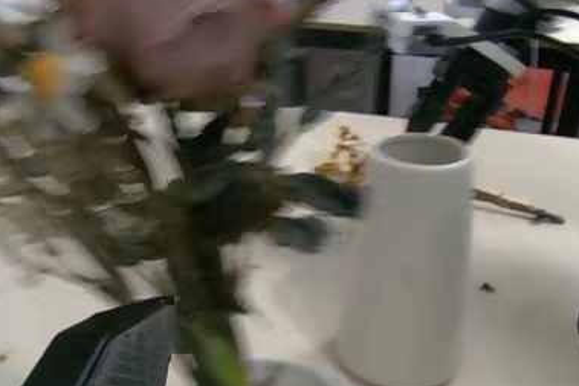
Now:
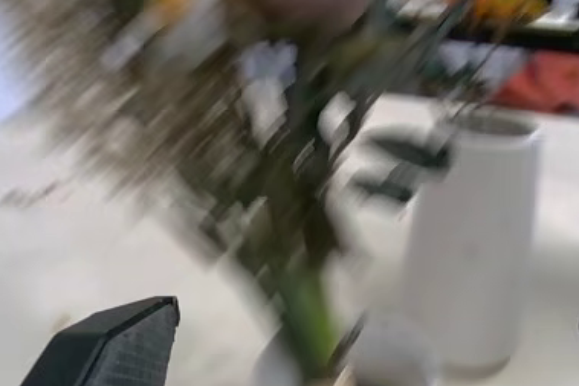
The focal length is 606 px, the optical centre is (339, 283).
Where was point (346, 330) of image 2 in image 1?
[255, 384]
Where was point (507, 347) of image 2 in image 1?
[449, 367]
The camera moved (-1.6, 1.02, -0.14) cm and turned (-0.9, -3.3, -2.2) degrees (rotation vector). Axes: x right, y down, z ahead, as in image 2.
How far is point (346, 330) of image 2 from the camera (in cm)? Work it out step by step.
Match in image 1: (255, 384)
Lens distortion: small
With the camera's turn undone = (255, 384) rotated by (0.9, 3.3, 2.2) degrees = (287, 371)
Disparity in x = 287 - 346 = -59 px
Pixels from centre = 287 - 339 = -52 px
Depth = (focal length * move right - pixels from centre * move ahead) / disparity = (606 * (-1.6) - (-52) * (-0.14)) / (-59) = (-969.6 - 7.28) / (-59) = -976.88 / (-59) = 16.6 cm
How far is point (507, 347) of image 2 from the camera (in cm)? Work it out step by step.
Match in image 1: (449, 367)
Lens distortion: small
With the camera's turn undone = (449, 367) rotated by (0.9, 3.3, 2.2) degrees = (482, 363)
Disparity in x = 482 - 507 = -25 px
Pixels from centre = 482 - 339 = 143 px
Depth = (focal length * move right - pixels from centre * move ahead) / disparity = (606 * (-1.6) - 143 * (-0.14)) / (-25) = (-969.6 - (-20.02)) / (-25) = -949.58 / (-25) = 38.0 cm
